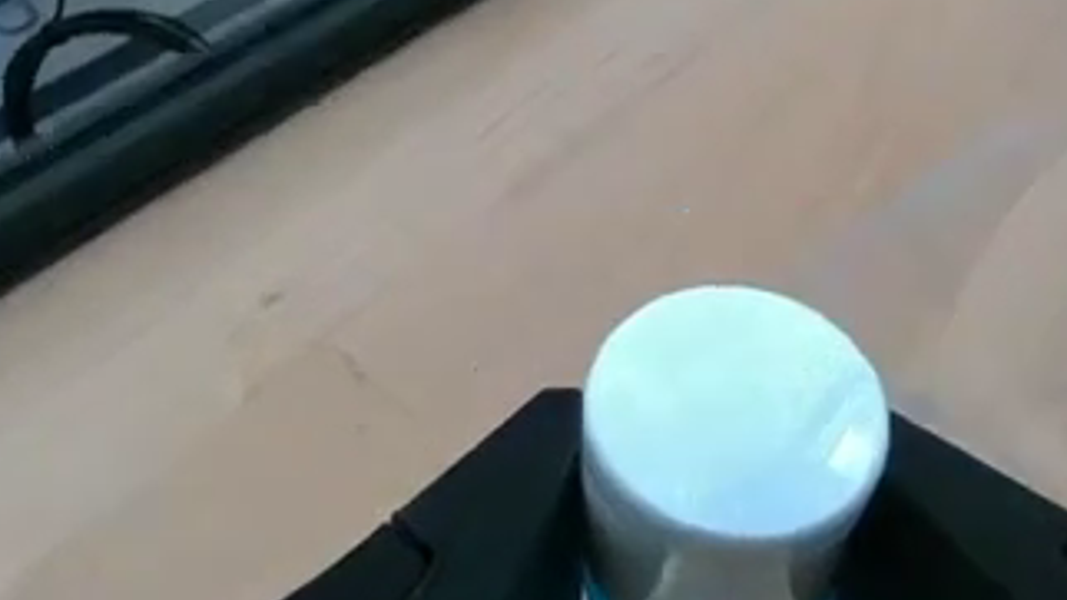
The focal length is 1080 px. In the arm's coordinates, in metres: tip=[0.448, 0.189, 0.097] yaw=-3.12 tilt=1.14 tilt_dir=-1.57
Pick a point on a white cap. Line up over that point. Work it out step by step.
White cap: pixel (733, 396)
Spot straight below the gripper: (691, 423)
Error right in the picture ≈ 0.001 m
Error up in the picture ≈ -0.012 m (as if seen from straight overhead; perspective puts the point's pixel above the landing spot)
Picture right, in the arm's axes = (cos(yaw), sin(yaw)) = (cos(-3.12), sin(-3.12)) = (-1.000, -0.022)
Picture up, in the arm's axes = (-sin(yaw), cos(yaw)) = (0.022, -1.000)
Move = error right · picture right + error up · picture up = 0.001 · (-1.000, -0.022) + (-0.012) · (0.022, -1.000) = (-0.001, 0.012) m
Target = tip + move = (0.448, 0.189) + (-0.001, 0.012) = (0.447, 0.201) m
Length of the move = √((-0.001)² + 0.012²) = 0.012 m
Lined up before the move (within 0.02 m)? 0.012 < 0.02, so yes
